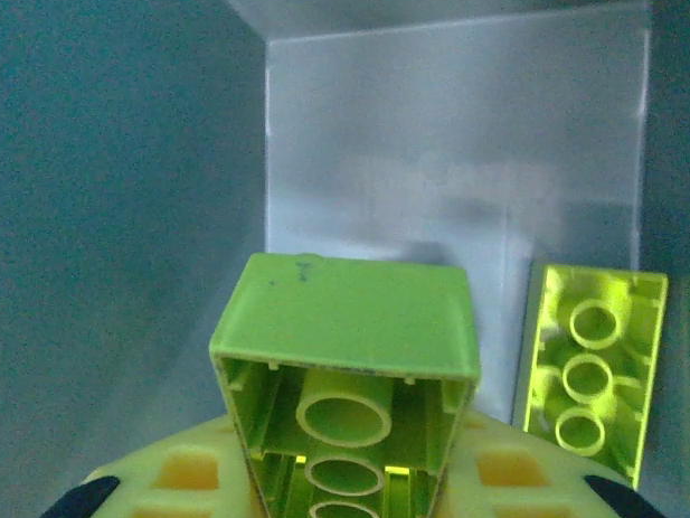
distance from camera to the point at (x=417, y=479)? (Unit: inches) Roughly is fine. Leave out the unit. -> 3
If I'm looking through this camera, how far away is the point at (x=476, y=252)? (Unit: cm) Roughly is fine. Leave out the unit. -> 15
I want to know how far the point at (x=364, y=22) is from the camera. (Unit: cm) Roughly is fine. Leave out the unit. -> 15
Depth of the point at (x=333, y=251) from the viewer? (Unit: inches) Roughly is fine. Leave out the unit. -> 6
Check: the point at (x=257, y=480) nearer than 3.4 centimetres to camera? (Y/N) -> N.
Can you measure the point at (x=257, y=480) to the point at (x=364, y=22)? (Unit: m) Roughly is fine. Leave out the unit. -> 0.15
